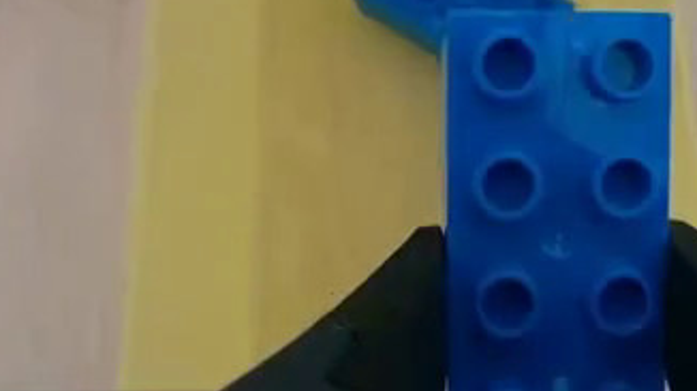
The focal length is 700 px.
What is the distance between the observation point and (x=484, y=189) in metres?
0.091

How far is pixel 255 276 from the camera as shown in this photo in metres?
0.218

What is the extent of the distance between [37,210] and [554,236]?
0.188 metres

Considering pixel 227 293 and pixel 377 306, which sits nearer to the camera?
pixel 377 306

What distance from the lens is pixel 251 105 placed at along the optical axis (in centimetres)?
22.8

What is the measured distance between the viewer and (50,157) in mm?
235

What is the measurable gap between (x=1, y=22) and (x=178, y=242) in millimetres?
98

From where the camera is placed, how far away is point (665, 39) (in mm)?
85

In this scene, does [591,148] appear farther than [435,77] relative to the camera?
No

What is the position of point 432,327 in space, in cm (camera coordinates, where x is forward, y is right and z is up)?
(8.5, 1.0, -1.6)

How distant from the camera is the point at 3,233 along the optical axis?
9.17 inches

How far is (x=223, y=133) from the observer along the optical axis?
0.228 m

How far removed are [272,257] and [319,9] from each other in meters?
0.082

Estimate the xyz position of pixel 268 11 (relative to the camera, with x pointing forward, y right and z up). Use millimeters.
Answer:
(233, -26, 61)

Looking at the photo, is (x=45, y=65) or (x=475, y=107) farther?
(x=45, y=65)

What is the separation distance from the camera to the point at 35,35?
0.244 metres

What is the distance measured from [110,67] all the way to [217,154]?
48 millimetres

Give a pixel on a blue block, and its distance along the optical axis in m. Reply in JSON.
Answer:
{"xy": [559, 219], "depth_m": 0.089}
